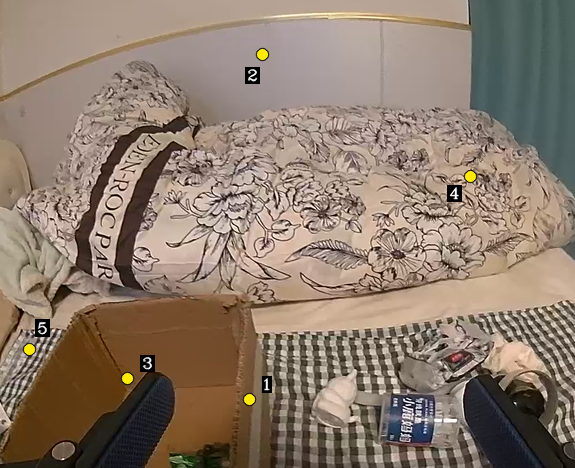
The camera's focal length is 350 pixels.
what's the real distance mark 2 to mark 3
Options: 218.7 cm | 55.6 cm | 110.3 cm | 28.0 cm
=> 110.3 cm
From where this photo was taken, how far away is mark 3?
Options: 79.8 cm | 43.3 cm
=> 43.3 cm
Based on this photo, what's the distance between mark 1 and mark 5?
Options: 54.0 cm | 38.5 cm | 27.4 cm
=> 54.0 cm
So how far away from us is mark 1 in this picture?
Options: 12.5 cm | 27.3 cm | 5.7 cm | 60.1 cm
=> 27.3 cm
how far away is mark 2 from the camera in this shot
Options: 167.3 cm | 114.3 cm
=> 114.3 cm
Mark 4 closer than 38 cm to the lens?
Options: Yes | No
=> No
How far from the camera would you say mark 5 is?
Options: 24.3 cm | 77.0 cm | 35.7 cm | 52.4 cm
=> 52.4 cm
